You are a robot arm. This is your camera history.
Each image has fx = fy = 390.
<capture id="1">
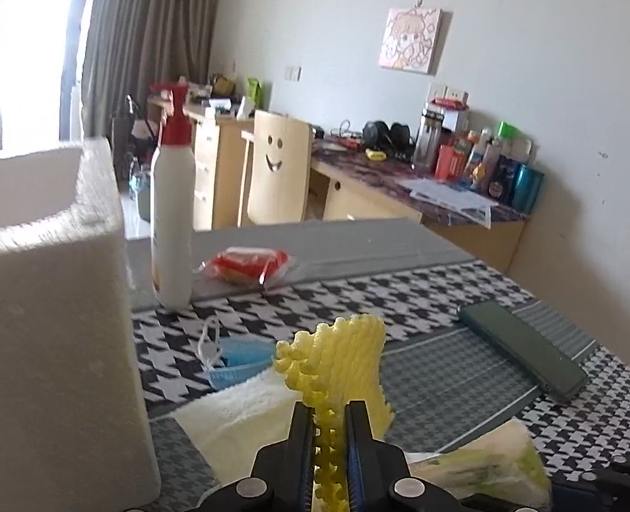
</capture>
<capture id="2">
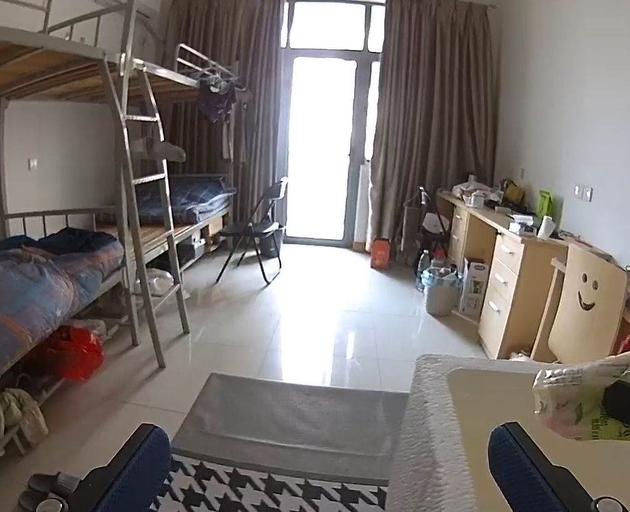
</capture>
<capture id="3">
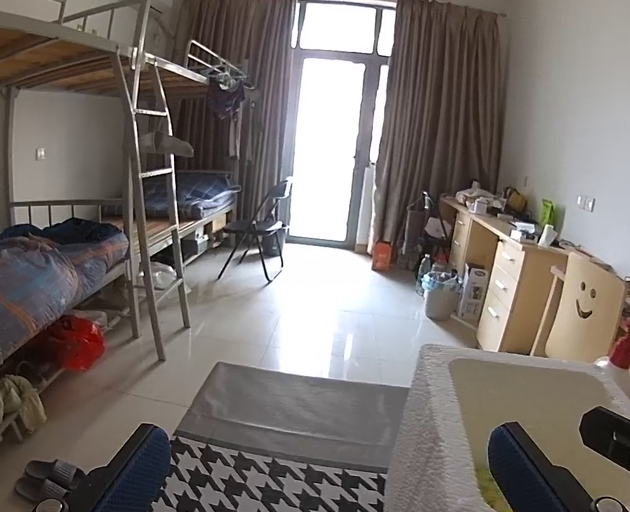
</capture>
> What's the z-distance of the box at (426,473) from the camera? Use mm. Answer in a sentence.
Measured from the camera, the box at (426,473) is 179 millimetres away.
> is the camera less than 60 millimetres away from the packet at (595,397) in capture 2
No.
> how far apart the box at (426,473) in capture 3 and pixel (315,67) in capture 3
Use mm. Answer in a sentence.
The estimated distance from pixel (315,67) in capture 3 to the box at (426,473) in capture 3 is 3945 millimetres.
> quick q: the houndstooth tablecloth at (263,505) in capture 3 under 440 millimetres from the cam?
Yes.
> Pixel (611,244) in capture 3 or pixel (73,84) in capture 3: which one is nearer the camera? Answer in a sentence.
Of pixel (611,244) in capture 3 and pixel (73,84) in capture 3, the camera is closer to pixel (611,244) in capture 3.
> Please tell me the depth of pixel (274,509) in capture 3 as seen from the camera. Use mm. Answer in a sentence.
From where the picture was taken, pixel (274,509) in capture 3 is about 285 millimetres away.
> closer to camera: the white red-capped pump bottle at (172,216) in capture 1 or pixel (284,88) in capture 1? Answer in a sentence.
Of the white red-capped pump bottle at (172,216) in capture 1 and pixel (284,88) in capture 1, the lower depth value goes to the white red-capped pump bottle at (172,216) in capture 1.
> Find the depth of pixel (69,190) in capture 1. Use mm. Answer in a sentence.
Pixel (69,190) in capture 1 lies at roughly 213 millimetres from the camera.
